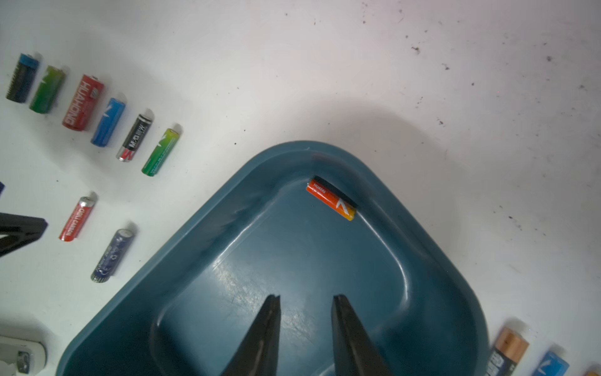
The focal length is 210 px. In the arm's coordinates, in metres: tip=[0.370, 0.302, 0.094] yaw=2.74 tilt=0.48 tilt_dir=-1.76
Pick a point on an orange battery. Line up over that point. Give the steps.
Orange battery: pixel (328, 197)
Spot straight below the gripper: (312, 253)
Gap right in the picture ≈ 0.013 m
Gap up in the picture ≈ 0.044 m
Picture right, in the arm's axes = (cos(yaw), sin(yaw)) = (cos(2.74), sin(2.74)) = (-0.920, 0.391)
Picture up, in the arm's axes = (-sin(yaw), cos(yaw)) = (-0.391, -0.920)
Move = gap right × picture right + gap up × picture up = 0.013 × (-0.920, 0.391) + 0.044 × (-0.391, -0.920) = (-0.029, -0.035) m
Goal = tip + move = (0.370, 0.302) + (-0.029, -0.035) = (0.341, 0.267) m
Length of the move = √((-0.029)² + (-0.035)²) = 0.045 m
Lined up to begin with (within 0.02 m)? 0.045 ≥ 0.02, so no
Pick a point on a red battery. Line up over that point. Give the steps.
Red battery: pixel (90, 86)
Spot straight below the gripper: (312, 253)
Gap right in the picture ≈ -0.201 m
Gap up in the picture ≈ 0.134 m
Picture right, in the arm's axes = (cos(yaw), sin(yaw)) = (cos(2.74), sin(2.74)) = (-0.920, 0.391)
Picture up, in the arm's axes = (-sin(yaw), cos(yaw)) = (-0.391, -0.920)
Move = gap right × picture right + gap up × picture up = -0.201 × (-0.920, 0.391) + 0.134 × (-0.391, -0.920) = (0.133, -0.202) m
Goal = tip + move = (0.370, 0.302) + (0.133, -0.202) = (0.503, 0.100) m
Length of the move = √(0.133² + (-0.202)²) = 0.242 m
Lined up to begin with (within 0.02 m)? 0.242 ≥ 0.02, so no
